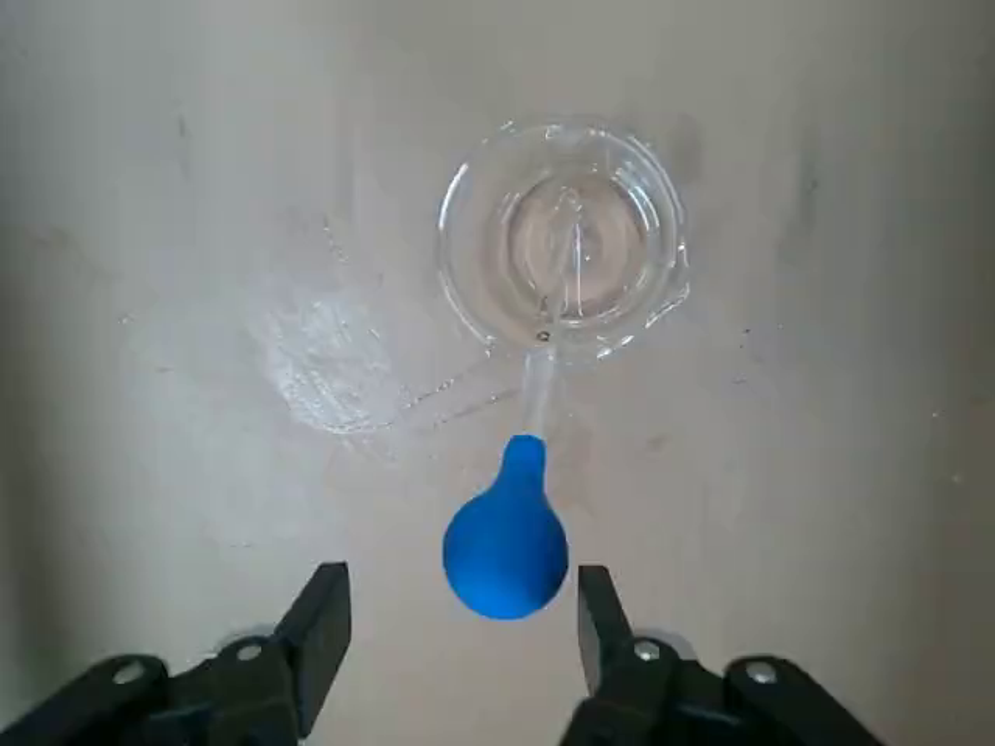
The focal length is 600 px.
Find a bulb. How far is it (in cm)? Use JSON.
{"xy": [506, 547], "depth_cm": 14.9}
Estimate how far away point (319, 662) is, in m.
0.12
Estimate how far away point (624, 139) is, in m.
0.32
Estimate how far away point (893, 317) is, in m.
0.31
